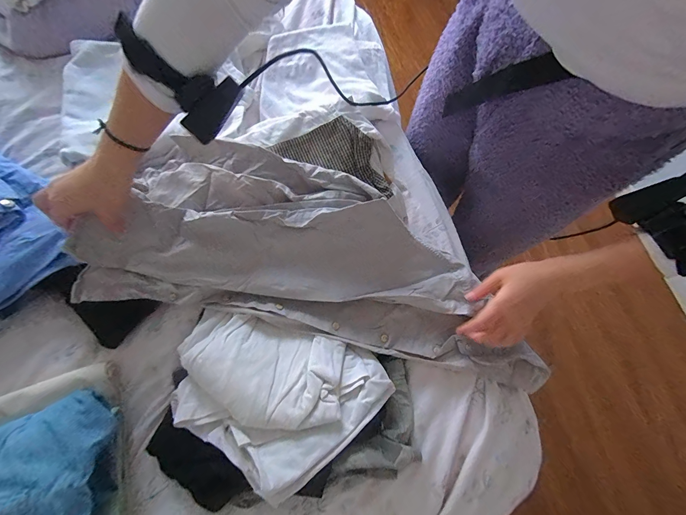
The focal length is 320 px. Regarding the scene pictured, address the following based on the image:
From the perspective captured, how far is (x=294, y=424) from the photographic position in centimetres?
40.9

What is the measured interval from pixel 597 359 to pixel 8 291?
1744mm

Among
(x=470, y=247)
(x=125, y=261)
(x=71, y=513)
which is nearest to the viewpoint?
(x=71, y=513)

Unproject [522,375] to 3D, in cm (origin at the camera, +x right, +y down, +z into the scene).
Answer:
(28.6, 18.8, 50.8)

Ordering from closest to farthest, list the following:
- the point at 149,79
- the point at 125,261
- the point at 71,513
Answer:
the point at 149,79 < the point at 71,513 < the point at 125,261

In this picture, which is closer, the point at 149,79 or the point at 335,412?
the point at 149,79

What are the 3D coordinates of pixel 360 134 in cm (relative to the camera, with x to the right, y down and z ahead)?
(2.8, -19.9, 51.3)

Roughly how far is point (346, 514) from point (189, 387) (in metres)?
0.278

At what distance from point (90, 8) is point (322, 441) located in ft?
2.939

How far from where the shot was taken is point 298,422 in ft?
1.346

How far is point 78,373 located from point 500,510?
651 mm

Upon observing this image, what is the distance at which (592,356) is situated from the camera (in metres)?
1.292

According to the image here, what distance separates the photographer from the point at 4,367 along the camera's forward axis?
46.3cm

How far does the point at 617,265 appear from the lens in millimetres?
378

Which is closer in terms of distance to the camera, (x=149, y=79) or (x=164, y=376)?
(x=149, y=79)

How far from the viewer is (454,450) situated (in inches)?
17.95

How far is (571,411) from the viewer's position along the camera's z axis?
1192 millimetres

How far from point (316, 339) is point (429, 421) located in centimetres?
20.5

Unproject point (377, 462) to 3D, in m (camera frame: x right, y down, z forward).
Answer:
(0.046, 0.273, 0.424)

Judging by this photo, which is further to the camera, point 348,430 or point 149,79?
point 348,430

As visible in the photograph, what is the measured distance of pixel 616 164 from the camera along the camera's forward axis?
1.406 ft

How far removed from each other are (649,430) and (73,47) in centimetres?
184.1

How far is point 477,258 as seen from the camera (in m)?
0.642
